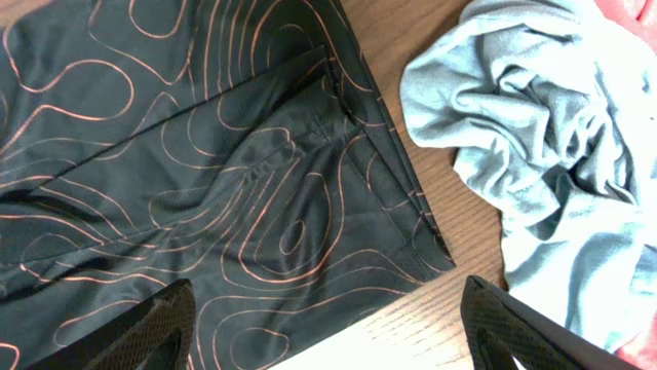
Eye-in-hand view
side-to-side offset of the pale blue-grey garment @ 528,90 from fingertips
A) left by 11.9 cm B) right by 11.9 cm
Answer:
B
how far is the red garment @ 626,16 off the gripper centerline, left or right?
A) right by 18.7 cm B) left by 18.7 cm
Answer:
A
How much approach distance remains between the fingertips and the red garment @ 626,16?
A) 35.4 cm B) 16.1 cm C) 77.9 cm D) 7.3 cm
Answer:
B
Ignoring left-right and up-down, how far ahead of the fingers along the gripper's pointing direction is the pale blue-grey garment @ 528,90?
A) 36.5 cm B) 7.8 cm C) 13.0 cm D) 21.8 cm
Answer:
C
